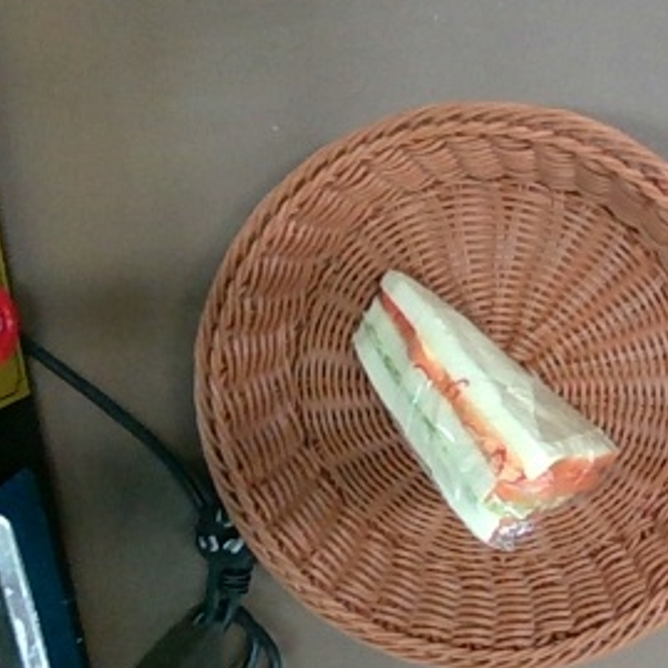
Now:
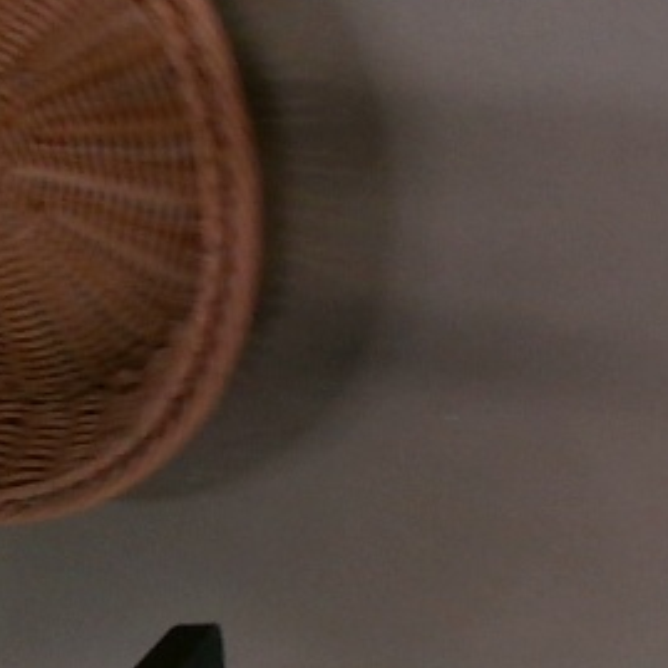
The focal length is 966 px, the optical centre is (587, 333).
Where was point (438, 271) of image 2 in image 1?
out of view
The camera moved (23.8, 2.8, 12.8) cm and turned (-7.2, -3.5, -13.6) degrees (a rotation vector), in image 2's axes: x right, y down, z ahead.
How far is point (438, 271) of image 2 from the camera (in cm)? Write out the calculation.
In image 1: out of view, so can't triangulate
Estimated depth: about 38.8 cm
